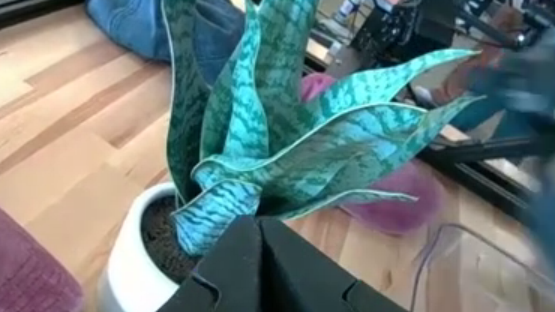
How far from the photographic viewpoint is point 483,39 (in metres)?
1.944

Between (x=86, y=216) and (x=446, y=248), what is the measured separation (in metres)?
0.396

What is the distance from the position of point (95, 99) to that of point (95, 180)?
0.111 m

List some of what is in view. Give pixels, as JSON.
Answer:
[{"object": "plant", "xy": [278, 140]}]

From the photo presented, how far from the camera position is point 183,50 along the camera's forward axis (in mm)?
238

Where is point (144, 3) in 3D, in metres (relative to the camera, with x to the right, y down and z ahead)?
(-0.150, -0.170, 0.530)

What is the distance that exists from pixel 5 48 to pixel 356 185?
0.385 metres

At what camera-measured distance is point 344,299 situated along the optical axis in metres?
0.071

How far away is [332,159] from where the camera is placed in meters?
0.204

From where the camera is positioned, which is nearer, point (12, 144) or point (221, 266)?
point (221, 266)

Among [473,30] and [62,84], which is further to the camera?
[473,30]

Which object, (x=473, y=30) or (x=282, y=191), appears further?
(x=473, y=30)

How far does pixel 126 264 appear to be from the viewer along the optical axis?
274mm

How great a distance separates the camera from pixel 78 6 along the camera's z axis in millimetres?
578

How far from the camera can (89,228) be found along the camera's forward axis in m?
0.349

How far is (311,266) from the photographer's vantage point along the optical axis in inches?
3.21

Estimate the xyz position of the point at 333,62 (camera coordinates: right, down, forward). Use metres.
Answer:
(0.083, -0.144, 0.763)
